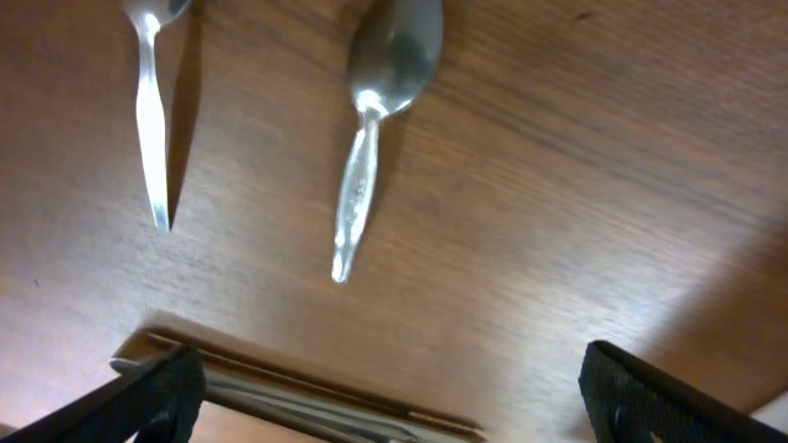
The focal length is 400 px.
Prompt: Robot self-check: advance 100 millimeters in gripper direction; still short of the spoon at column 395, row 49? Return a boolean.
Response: false

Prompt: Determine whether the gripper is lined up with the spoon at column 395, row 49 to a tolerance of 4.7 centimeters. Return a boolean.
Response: false

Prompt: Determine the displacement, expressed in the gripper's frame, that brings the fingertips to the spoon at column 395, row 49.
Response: right 1 millimeter, up 66 millimeters, forward 65 millimeters

